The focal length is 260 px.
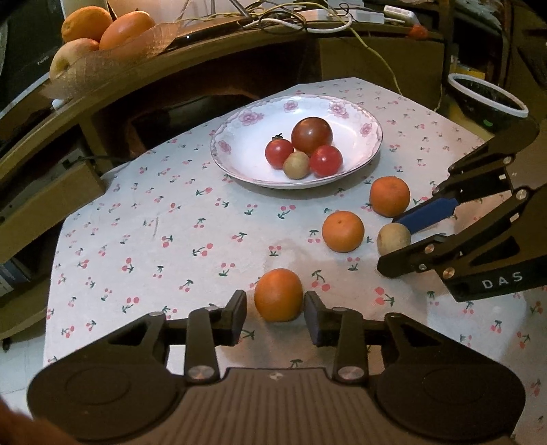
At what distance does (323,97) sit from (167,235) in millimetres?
249

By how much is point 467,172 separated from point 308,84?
34.3 cm

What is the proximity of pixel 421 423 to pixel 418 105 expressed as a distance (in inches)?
16.77

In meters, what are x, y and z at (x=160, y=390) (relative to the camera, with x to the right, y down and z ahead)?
(-0.027, 0.036, 0.048)

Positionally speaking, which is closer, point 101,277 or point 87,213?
point 101,277

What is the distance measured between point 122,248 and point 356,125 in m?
0.284

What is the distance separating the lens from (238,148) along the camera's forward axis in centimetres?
27.4

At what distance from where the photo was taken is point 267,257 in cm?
19.5

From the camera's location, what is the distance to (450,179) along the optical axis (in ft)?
0.468

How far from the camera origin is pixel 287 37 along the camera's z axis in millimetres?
316

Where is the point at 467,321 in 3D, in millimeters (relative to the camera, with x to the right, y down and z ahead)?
(135, 59, 133)

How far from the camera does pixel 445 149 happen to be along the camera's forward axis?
0.812 ft

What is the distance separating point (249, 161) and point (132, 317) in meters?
0.189

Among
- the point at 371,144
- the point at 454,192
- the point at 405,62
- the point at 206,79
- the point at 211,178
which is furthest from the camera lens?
the point at 405,62

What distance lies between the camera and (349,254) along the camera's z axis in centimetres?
18.6

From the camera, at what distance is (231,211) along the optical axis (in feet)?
0.756

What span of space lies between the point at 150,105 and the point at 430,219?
42.6 cm

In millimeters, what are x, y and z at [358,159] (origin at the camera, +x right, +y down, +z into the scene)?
(82, -76, 234)

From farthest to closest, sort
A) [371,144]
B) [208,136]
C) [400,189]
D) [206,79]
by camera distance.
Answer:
[206,79]
[208,136]
[371,144]
[400,189]

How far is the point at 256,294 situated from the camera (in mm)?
149

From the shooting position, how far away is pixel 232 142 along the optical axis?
0.274 meters

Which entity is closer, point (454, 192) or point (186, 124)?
point (454, 192)
